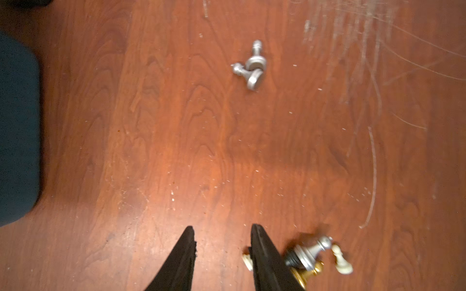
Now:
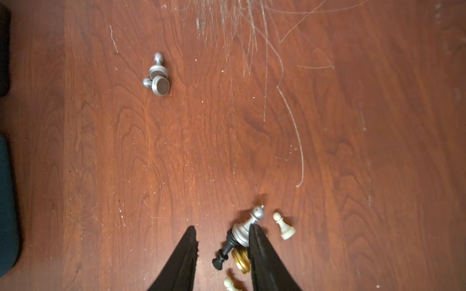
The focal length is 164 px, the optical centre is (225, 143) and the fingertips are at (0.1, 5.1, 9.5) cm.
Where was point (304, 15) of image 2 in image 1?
[415, 67]
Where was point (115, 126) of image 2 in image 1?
[186, 101]
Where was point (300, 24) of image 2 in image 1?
[409, 74]
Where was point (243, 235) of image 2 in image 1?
[309, 259]
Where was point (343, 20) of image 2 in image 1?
[448, 89]
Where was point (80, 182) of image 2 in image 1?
[130, 148]
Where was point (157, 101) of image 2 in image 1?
[241, 92]
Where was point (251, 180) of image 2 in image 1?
[319, 208]
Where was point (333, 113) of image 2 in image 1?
[412, 173]
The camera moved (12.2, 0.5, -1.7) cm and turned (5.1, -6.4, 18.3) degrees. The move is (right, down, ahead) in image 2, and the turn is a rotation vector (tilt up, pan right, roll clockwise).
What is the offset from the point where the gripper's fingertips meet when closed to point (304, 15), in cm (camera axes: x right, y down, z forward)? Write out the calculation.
Match in image 1: (415, 67)
Lens distortion: small
Without the rotation = (415, 67) rotated by (-5.1, 6.4, -18.3) degrees = (415, 13)
Parallax in x = 415 - 304 = 111 px
Pixels from centre = 415 - 225 = 190 px
Depth = (focal length × move right - pixels from centre × move ahead) / parallax = (164 × 12.2 - 190 × (-1.7)) / 111 = (2000.8 - (-323)) / 111 = 2323.8 / 111 = 20.9 cm
Right of the camera ≈ 10.2 cm
Down from the camera ≈ -15.3 cm
From the fingertips = (right, down, depth) - fingertips = (10.2, -15.3, 20.9) - (0.1, 5.1, 9.5) = (10.1, -20.4, 11.4) cm
Between the fingers? no
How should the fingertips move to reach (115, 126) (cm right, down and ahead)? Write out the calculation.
Match in image 1: (186, 101)
Lens distortion: small
Without the rotation = (186, 101) rotated by (-5.1, 6.4, -18.3) degrees = (197, 128)
Parallax in x = 197 - 115 = 82 px
Pixels from centre = 197 - 225 = -28 px
Depth = (focal length × move right - pixels from centre × move ahead) / parallax = (164 × 12.2 - (-28) × (-1.7)) / 82 = (2000.8 - 47.6) / 82 = 1953.2 / 82 = 23.8 cm
Right of the camera ≈ -15.9 cm
Down from the camera ≈ -2.2 cm
From the fingertips = (right, down, depth) - fingertips = (-15.9, -2.2, 23.8) - (0.1, 5.1, 9.5) = (-16.0, -7.3, 14.3) cm
Between the fingers? no
